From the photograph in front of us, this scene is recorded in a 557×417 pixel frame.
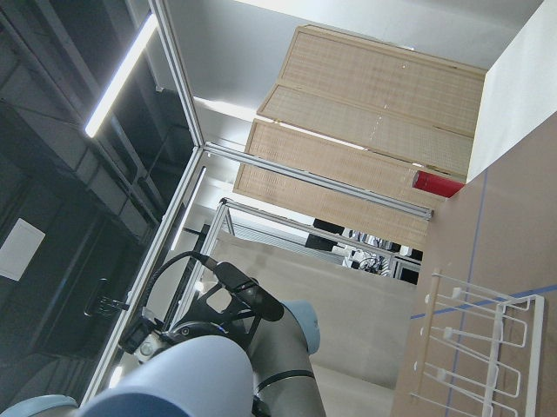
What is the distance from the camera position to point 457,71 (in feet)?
7.605

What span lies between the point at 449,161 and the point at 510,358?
1.434 m

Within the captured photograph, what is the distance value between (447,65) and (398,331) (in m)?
1.538

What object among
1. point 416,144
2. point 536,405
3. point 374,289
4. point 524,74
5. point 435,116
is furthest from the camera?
point 435,116

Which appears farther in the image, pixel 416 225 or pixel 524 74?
pixel 416 225

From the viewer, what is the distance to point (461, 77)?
2305 mm

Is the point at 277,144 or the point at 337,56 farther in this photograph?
the point at 337,56

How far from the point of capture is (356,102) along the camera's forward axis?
7.278ft

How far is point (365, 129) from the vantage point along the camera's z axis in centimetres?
209.5

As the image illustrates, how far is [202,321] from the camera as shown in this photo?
16.97 inches

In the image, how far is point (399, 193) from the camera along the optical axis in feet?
6.288

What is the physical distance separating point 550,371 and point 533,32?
1.180m

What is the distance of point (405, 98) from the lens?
7.358 feet

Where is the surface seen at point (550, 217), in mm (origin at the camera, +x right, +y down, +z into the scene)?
(518, 20, 763)

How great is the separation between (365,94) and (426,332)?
1744mm

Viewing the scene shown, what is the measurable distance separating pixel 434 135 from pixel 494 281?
55.11 inches

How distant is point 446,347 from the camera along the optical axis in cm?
104.2

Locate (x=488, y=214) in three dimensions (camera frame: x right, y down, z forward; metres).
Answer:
(0.540, 0.018, 1.032)

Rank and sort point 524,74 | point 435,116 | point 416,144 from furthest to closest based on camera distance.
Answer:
1. point 435,116
2. point 416,144
3. point 524,74

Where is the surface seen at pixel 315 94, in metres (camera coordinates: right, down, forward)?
(0.204, -0.627, 2.227)

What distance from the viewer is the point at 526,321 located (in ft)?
2.416

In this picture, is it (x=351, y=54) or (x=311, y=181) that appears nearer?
(x=311, y=181)

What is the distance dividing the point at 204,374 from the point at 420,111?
7.330ft
